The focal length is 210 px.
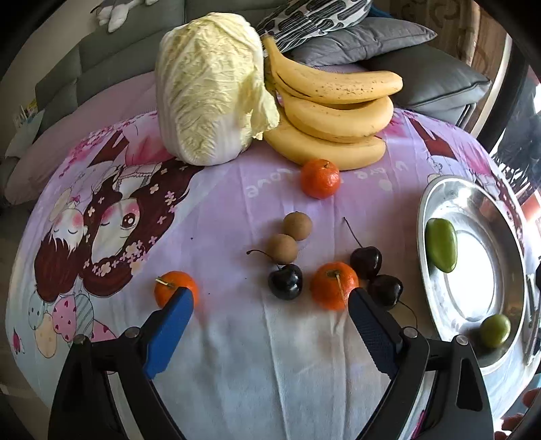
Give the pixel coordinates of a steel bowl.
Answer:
(439,304)

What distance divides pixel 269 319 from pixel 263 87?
0.606 ft

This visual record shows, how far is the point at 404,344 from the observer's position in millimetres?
61

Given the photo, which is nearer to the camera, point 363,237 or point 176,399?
point 176,399

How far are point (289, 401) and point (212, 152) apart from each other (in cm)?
23.7

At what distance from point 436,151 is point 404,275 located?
0.25 meters

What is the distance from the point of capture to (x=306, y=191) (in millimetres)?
199

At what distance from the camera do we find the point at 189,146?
0.19 metres

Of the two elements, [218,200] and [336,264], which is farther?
[218,200]

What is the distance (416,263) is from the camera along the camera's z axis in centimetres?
16.4

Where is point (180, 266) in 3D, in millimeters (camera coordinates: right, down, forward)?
(-81, 31, 176)

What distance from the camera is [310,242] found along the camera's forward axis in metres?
0.18

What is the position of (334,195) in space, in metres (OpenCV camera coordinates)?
(0.068, -0.039, 0.207)

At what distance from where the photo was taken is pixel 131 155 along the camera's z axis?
257 mm

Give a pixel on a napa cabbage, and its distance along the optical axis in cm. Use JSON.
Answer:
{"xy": [210, 88], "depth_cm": 13.0}

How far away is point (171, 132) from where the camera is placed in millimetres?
172

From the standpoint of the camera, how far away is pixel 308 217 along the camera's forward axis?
176 millimetres

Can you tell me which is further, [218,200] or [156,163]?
[156,163]

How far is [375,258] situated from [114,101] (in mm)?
890
